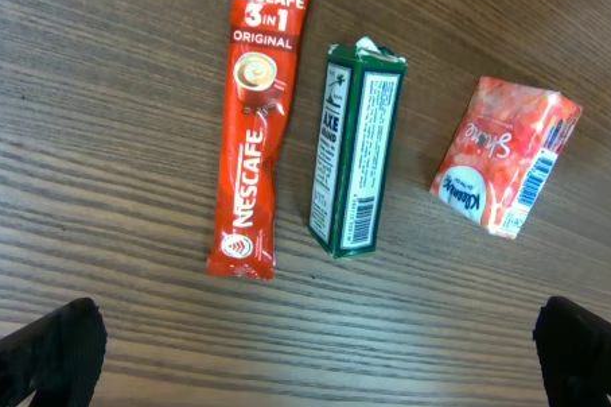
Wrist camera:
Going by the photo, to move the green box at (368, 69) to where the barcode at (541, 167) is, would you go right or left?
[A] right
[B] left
A
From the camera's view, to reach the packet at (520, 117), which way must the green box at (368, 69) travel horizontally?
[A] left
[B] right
B
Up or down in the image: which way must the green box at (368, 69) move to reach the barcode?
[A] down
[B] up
A
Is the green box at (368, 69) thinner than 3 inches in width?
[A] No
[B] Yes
B
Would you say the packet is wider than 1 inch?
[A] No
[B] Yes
B
